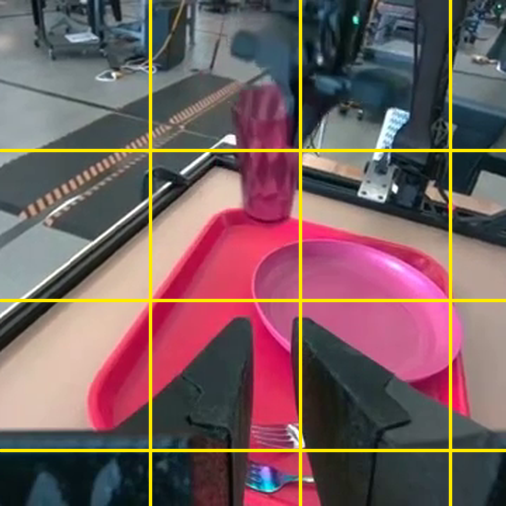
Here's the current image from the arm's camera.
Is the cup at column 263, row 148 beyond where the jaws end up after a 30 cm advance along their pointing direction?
yes
